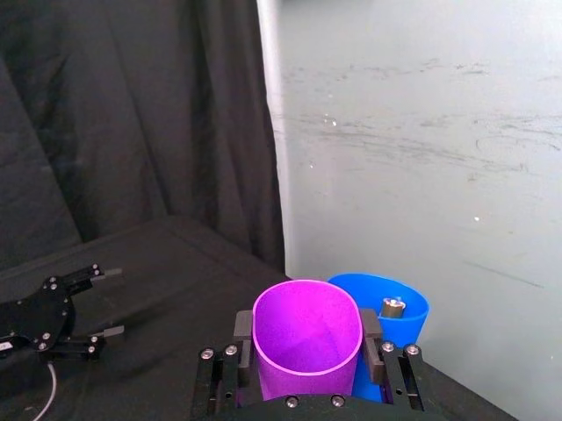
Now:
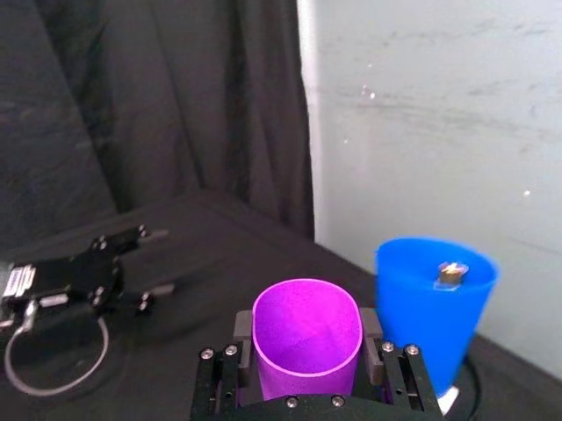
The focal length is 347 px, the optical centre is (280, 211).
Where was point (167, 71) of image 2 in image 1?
[131, 100]
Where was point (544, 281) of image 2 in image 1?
[497, 303]
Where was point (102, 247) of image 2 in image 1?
[52, 288]
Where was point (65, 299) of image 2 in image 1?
[9, 346]
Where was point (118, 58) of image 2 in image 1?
[80, 88]
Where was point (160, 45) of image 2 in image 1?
[124, 75]
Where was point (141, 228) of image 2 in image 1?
[95, 267]
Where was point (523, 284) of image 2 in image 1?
[479, 305]
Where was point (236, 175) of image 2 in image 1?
[204, 200]
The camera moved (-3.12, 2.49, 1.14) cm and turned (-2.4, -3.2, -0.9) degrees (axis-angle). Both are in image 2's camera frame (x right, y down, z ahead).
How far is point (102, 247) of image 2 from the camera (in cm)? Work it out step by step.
Same point in image 1: (52, 288)
Lens distortion: small
Without the rotation = (52, 288) rotated by (2.4, 3.2, 0.9) degrees = (79, 267)
Disparity in x = 79 - 102 = -23 px
Pixels from centre = 79 - 280 = -201 px
Depth = (focal length * move right - pixels from centre * move ahead) / disparity = (347 * (-3.12) - (-201) * 1.14) / (-23) = (-1082.64 - (-229.14)) / (-23) = -853.5 / (-23) = 37.1 cm
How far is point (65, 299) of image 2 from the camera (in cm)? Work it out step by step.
Same point in image 1: (9, 346)
Lens distortion: small
Without the rotation = (9, 346) rotated by (2.4, 3.2, 0.9) degrees = (41, 321)
Disparity in x = 41 - 65 = -24 px
Pixels from centre = 41 - 280 = -239 px
Depth = (focal length * move right - pixels from centre * move ahead) / disparity = (347 * (-3.12) - (-239) * 1.14) / (-24) = (-1082.64 - (-272.46)) / (-24) = -810.18 / (-24) = 33.8 cm
